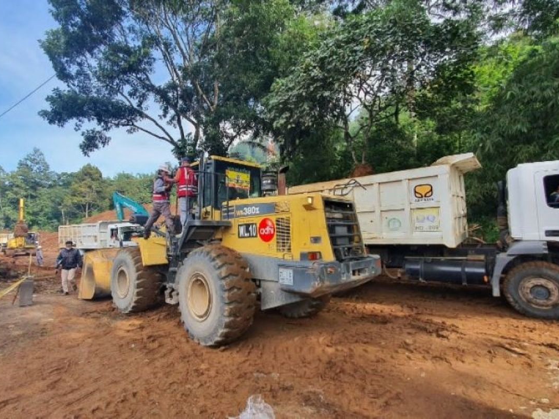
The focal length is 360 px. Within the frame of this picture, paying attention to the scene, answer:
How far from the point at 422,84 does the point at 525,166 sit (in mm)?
5067

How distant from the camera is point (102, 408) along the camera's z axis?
3017 mm

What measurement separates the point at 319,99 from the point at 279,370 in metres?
7.61

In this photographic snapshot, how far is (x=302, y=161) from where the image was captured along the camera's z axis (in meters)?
12.0

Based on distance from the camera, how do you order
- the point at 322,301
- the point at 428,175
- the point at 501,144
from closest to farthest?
the point at 322,301 → the point at 428,175 → the point at 501,144

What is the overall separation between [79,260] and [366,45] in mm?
9029

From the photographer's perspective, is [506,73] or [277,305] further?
[506,73]

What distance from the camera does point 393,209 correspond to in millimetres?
7010

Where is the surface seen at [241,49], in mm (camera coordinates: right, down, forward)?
(-1269, -5280, 11830)

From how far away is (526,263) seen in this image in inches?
220

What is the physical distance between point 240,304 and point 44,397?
2015mm

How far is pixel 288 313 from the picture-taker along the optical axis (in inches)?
215

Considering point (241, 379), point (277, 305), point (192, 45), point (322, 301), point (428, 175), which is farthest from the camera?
point (192, 45)

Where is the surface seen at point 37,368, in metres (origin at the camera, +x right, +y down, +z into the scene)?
(-2.64, 1.74, 3.83)

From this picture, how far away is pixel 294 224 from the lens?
4.24m

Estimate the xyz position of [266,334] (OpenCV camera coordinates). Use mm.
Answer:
(-172, 1675, 4817)

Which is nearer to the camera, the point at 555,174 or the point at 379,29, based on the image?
the point at 555,174

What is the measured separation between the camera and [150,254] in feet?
19.0

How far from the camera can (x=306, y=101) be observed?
9.49m

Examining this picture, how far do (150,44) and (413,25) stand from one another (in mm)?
8724

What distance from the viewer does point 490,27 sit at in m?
9.56

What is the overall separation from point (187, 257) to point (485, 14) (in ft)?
33.3

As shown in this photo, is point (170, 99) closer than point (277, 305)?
No
